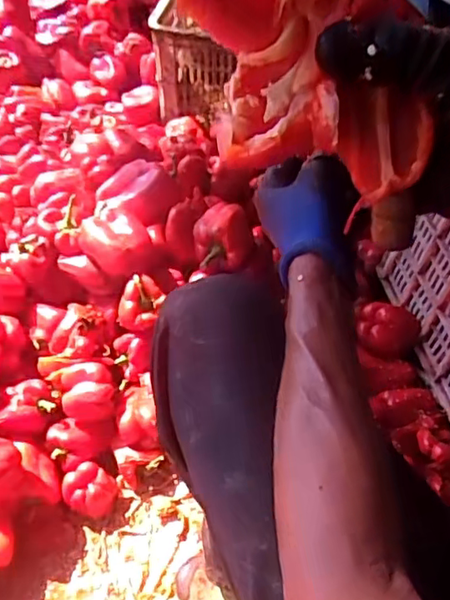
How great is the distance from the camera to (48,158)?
3.638 ft

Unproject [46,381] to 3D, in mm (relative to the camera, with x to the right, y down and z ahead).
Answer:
(-262, 123, 868)

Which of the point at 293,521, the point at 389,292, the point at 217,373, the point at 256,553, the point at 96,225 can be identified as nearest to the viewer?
the point at 293,521

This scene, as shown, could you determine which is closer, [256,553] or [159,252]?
[256,553]

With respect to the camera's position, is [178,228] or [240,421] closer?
[240,421]

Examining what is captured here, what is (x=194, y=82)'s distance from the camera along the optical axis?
138.2cm

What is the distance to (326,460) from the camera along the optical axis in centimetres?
32.7

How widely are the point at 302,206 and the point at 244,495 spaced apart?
239 millimetres

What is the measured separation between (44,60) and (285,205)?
145.8 centimetres

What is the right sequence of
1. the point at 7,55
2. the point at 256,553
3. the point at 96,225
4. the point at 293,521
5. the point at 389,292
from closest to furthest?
the point at 293,521 → the point at 256,553 → the point at 96,225 → the point at 389,292 → the point at 7,55

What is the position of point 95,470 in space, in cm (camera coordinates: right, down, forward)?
(-18.1, 23.9, 80.1)

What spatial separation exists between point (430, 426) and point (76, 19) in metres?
1.44

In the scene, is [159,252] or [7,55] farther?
[7,55]

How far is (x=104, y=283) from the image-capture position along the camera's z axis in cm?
94.6

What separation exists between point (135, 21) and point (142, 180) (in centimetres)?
99.8

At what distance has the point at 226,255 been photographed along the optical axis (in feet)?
2.99

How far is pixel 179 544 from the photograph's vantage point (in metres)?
0.78

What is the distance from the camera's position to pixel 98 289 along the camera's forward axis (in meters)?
0.95

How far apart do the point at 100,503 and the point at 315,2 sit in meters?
0.70

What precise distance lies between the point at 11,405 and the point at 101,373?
0.430 feet

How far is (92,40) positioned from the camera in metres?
1.67

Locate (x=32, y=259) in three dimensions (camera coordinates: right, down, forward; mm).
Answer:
(-290, -56, 922)

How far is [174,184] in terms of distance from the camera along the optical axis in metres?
0.96
